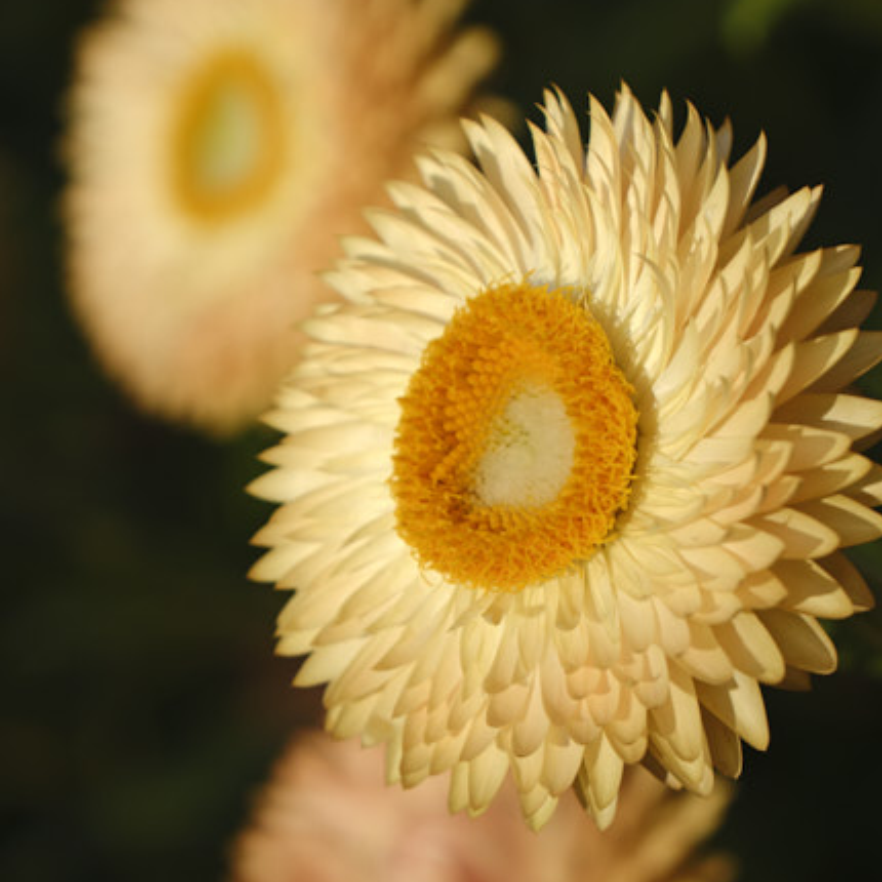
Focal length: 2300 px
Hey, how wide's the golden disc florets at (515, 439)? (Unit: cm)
2.0

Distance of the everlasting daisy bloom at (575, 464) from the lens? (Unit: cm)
15.2

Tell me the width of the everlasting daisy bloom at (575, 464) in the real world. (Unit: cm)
4.8

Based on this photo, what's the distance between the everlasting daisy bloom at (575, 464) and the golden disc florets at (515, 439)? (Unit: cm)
0.7

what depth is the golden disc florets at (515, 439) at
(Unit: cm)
15.8

